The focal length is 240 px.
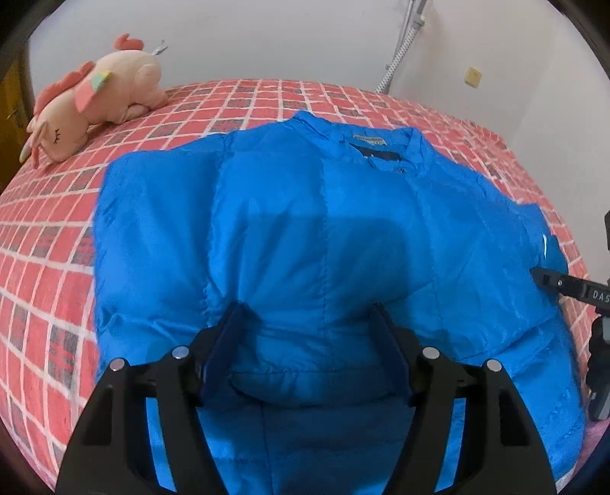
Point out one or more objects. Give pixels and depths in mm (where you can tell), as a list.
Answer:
- bright blue padded jacket (305, 213): 128 mm
- pipe (404, 47)
- red checked bedspread (50, 236)
- pink plush toy (92, 110)

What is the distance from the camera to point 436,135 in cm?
36.3

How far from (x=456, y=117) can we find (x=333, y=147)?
0.60 meters

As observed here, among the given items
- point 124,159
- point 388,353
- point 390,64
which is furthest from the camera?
point 390,64

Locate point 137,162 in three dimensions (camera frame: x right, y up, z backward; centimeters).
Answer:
(-11.1, 5.8, -11.6)

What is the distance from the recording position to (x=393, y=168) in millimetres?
231

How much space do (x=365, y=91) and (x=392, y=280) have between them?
21.23 inches

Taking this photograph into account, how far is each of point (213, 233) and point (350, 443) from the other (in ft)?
0.43

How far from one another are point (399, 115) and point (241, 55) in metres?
0.66

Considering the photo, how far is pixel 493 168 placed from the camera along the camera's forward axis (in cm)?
34.6

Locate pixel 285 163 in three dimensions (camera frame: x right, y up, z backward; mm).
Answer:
(-13, 56, -143)

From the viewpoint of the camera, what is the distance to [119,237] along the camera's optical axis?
0.326 ft

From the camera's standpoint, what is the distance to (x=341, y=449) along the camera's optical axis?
0.276 feet

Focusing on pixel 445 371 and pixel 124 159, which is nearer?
pixel 445 371

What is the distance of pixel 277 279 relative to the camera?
11.7 centimetres

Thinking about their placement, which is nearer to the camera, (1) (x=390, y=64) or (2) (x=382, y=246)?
(2) (x=382, y=246)

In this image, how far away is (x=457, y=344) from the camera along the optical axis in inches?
4.37

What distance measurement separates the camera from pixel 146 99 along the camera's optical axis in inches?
11.43
